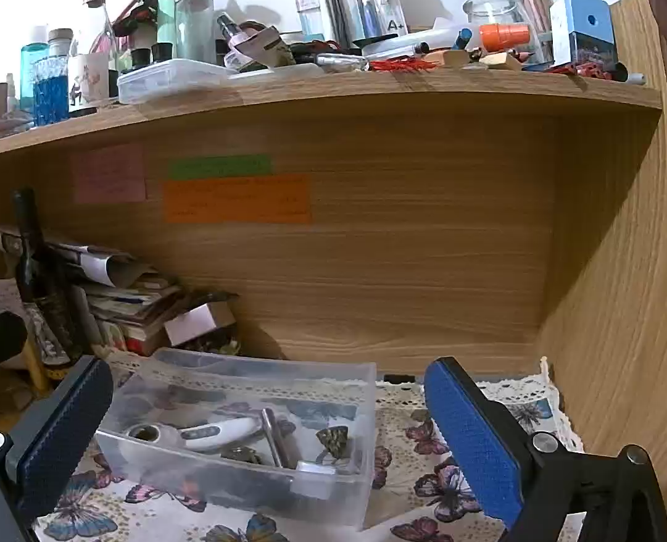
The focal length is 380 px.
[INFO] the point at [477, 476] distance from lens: 0.082 m
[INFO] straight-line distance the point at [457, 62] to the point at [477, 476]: 0.225 m
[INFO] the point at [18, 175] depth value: 0.444 m
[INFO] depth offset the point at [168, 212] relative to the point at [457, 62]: 0.287 m
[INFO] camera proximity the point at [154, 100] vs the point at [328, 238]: the point at [154, 100]
